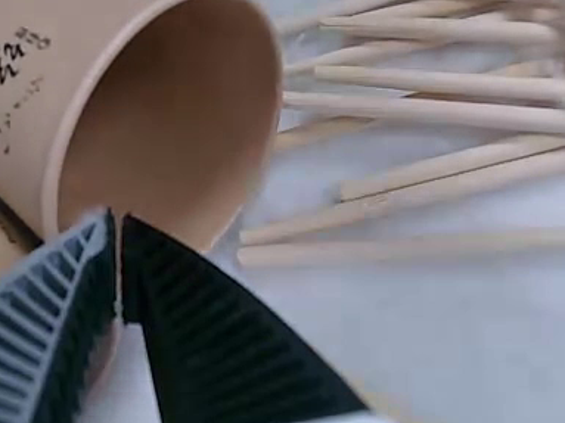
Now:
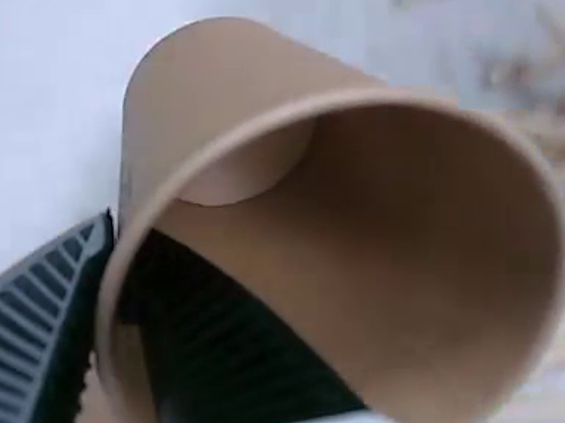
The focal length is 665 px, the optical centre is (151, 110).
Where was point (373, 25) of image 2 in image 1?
out of view
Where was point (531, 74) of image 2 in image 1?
out of view
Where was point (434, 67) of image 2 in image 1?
out of view
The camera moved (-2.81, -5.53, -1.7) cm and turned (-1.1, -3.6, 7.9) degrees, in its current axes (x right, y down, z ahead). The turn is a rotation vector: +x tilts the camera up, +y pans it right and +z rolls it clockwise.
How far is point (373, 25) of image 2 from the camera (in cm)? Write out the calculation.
Same point in image 1: out of view, so can't triangulate
Depth by eye ≈ 23.4 cm
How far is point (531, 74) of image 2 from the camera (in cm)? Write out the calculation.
Same point in image 1: out of view, so can't triangulate
Depth by eye ≈ 20.6 cm
